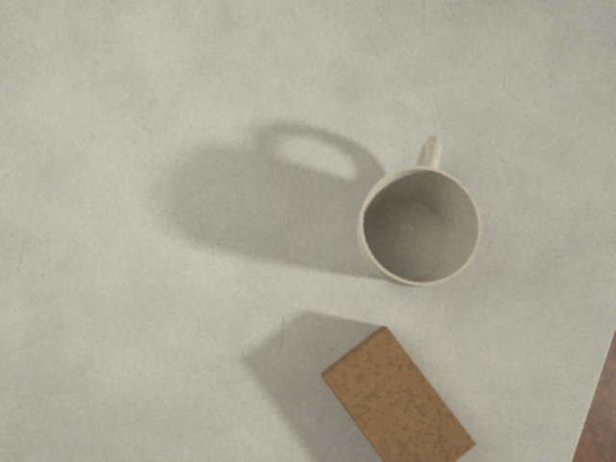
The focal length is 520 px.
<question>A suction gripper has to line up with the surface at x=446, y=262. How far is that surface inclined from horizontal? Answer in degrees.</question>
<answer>81</answer>
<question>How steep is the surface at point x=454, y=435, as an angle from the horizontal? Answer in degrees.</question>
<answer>0</answer>
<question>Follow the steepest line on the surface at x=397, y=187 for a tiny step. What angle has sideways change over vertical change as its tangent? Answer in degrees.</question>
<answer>6</answer>
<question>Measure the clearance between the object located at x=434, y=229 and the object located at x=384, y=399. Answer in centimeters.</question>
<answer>2.9</answer>
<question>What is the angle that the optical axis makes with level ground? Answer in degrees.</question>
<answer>80</answer>
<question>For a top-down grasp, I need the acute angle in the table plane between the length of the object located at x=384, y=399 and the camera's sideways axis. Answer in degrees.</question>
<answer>53</answer>
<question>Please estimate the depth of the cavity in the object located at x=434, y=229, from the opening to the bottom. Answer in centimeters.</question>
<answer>5.9</answer>
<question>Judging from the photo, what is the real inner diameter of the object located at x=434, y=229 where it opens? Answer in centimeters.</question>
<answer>7.2</answer>
